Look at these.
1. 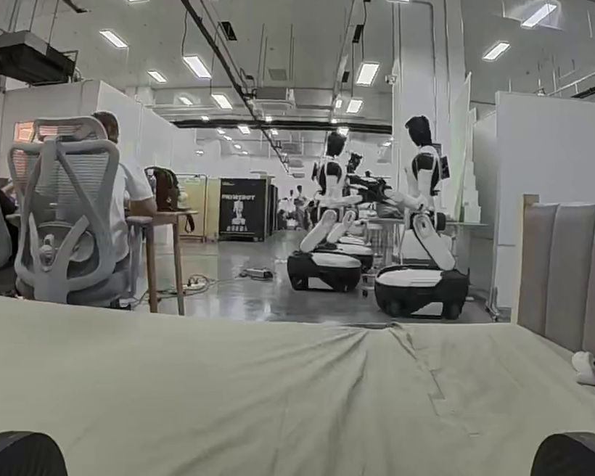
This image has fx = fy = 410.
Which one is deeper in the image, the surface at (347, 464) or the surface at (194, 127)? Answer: The surface at (194, 127).
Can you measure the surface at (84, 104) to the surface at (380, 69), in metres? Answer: 5.2 metres.
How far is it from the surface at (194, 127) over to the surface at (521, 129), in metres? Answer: 6.3 metres.
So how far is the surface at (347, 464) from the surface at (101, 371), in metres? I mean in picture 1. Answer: 0.5 metres.
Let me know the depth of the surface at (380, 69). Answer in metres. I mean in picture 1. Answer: 6.9 metres.
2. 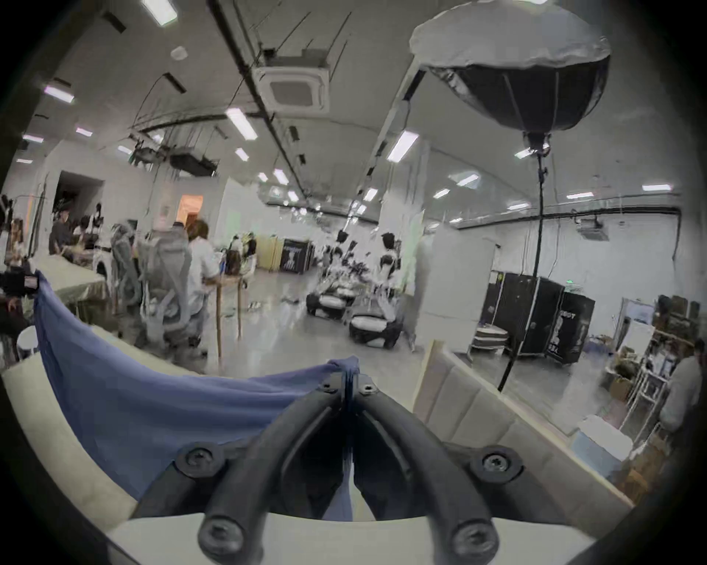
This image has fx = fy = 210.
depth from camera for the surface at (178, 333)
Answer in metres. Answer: 1.1 metres.
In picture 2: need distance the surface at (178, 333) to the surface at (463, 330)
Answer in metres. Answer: 3.4 metres.
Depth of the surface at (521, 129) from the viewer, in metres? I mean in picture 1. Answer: 2.8 metres.
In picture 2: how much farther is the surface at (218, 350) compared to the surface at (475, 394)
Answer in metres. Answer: 1.3 metres.
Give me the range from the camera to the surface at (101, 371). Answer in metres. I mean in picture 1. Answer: 0.7 metres.
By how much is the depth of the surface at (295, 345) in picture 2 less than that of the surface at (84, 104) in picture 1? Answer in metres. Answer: 3.9 metres.
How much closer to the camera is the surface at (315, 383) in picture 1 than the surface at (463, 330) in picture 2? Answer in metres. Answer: 2.2 metres.
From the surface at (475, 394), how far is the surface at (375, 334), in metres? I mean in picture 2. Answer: 2.3 metres.
